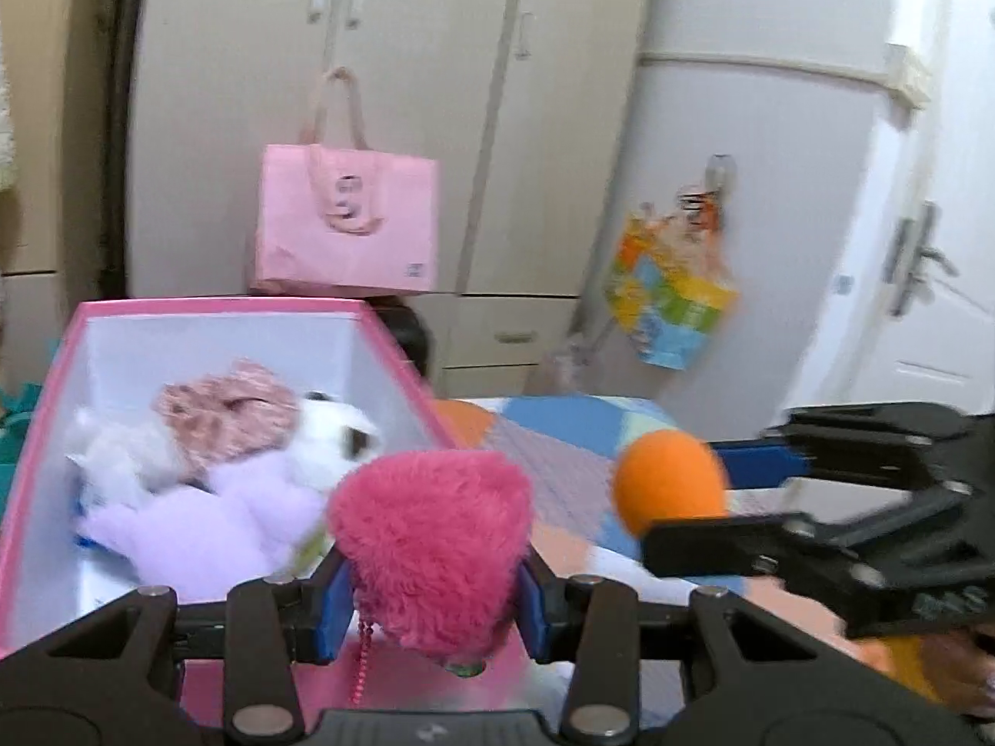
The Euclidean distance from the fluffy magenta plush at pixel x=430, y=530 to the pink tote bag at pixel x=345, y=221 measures 91.6 centimetres.
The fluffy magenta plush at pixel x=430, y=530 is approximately 4.3 centimetres in width.
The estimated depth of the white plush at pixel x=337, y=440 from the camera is 33.8 centimetres.
